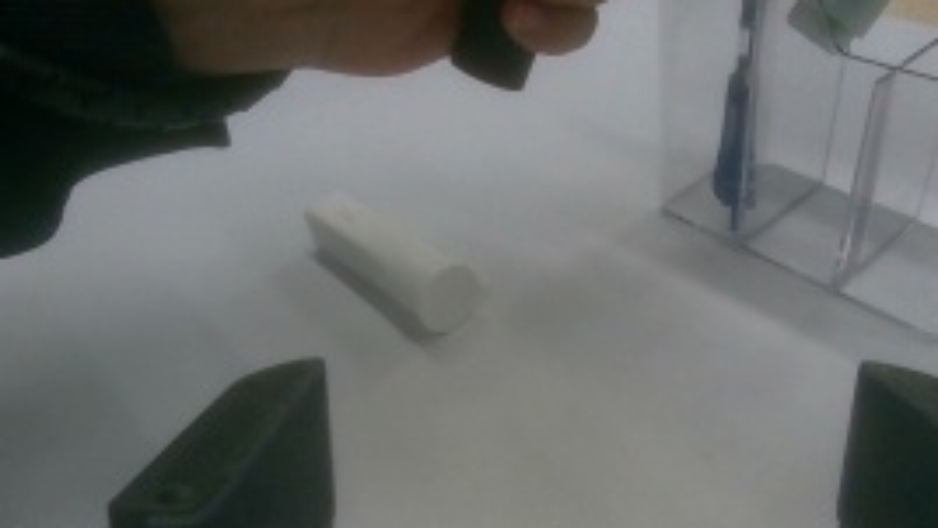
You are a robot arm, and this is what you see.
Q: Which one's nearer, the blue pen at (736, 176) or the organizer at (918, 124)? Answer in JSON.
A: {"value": "organizer"}
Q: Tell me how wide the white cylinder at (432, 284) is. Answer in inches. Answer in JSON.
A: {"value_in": 0.9}
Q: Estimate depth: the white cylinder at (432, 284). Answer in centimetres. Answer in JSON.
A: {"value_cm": 26.8}
